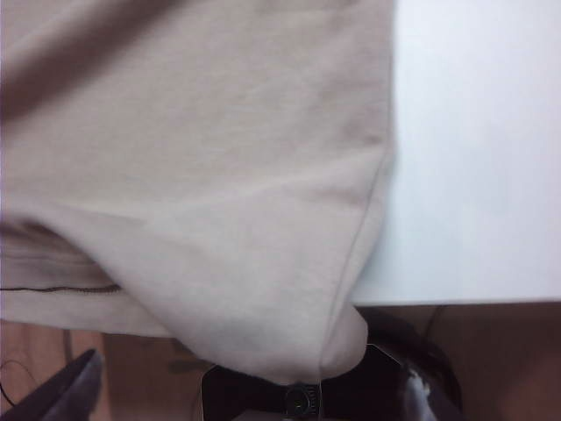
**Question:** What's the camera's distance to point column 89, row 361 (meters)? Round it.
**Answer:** About 0.09m

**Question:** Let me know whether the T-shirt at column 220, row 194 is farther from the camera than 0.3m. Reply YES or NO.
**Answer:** NO

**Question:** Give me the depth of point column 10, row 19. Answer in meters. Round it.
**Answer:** About 0.21m

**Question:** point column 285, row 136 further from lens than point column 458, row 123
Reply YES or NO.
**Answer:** YES

